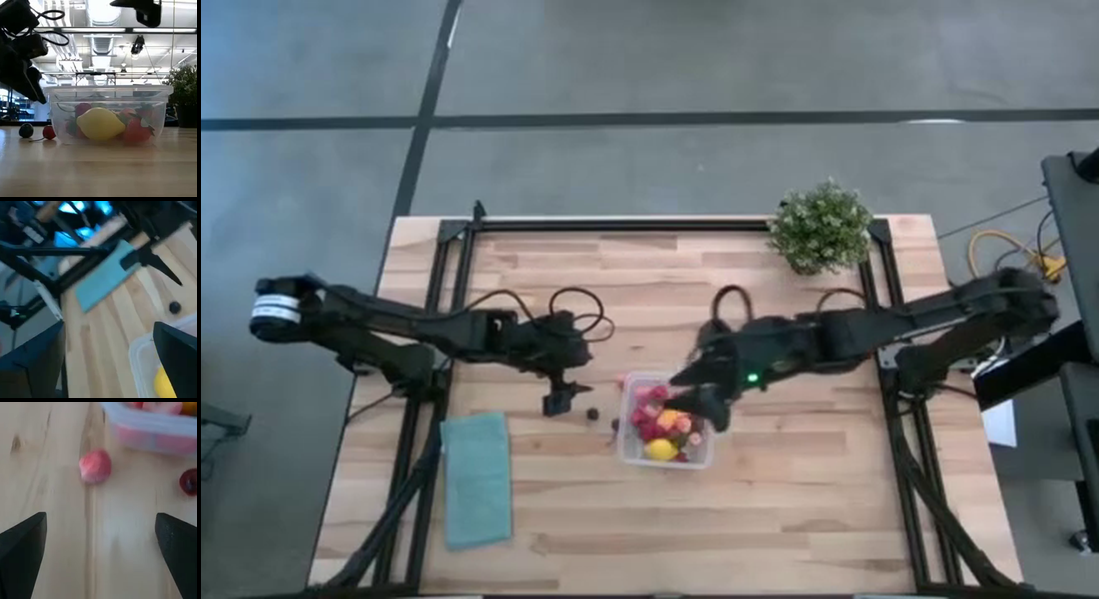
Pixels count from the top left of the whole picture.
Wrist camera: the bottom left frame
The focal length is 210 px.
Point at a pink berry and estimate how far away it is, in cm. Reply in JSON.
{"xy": [95, 467], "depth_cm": 17.0}
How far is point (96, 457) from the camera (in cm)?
17.1
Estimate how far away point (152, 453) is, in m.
0.197
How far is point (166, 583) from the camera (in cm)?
16.2
